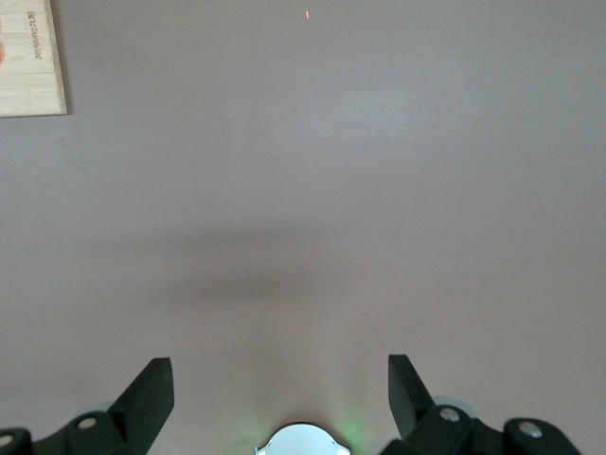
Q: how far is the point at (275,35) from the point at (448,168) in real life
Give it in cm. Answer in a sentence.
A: The point at (448,168) and the point at (275,35) are 36.2 centimeters apart.
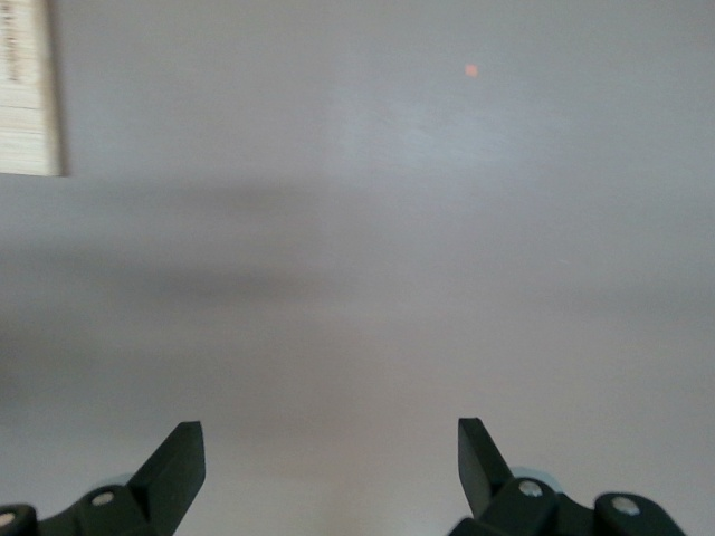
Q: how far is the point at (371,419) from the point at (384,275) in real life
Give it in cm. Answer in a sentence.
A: The point at (384,275) and the point at (371,419) are 18.1 centimeters apart.
